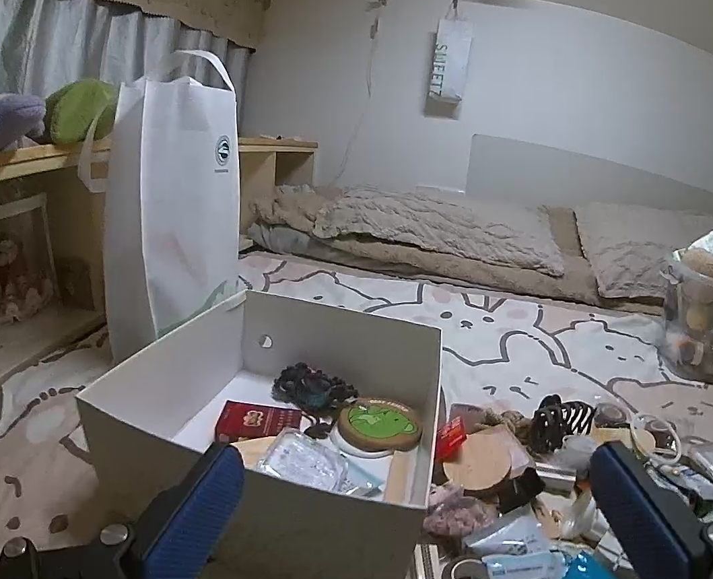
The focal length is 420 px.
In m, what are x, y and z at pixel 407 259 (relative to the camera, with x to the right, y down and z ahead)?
(0.126, -0.075, 1.027)

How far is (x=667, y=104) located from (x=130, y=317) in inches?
66.24

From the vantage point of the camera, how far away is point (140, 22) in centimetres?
83.2

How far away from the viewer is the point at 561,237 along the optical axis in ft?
3.82

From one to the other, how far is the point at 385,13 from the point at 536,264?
1047 mm

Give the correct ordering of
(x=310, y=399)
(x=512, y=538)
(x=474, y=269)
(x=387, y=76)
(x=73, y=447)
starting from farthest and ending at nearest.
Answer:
(x=387, y=76), (x=474, y=269), (x=310, y=399), (x=73, y=447), (x=512, y=538)

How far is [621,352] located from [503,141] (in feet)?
2.93

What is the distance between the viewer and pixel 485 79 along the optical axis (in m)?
1.25

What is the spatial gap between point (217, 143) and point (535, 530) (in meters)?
0.59

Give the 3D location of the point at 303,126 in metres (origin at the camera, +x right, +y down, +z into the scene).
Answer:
(-0.209, -0.612, 1.465)

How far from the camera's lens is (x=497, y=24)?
1172 millimetres

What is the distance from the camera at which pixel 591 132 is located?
1.21 meters

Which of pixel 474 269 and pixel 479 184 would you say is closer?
pixel 474 269

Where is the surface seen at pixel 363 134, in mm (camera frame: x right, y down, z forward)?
(12, -557, 1423)

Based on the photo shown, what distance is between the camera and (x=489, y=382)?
0.58m

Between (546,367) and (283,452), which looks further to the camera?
(546,367)

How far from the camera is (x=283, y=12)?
1.34 metres

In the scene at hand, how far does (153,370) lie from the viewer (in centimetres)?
34.9

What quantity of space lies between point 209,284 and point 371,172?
3.279 feet

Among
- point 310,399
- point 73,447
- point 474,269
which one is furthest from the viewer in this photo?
point 474,269

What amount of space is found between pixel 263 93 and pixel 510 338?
1.31m

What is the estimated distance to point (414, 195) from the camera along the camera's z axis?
1.17 meters
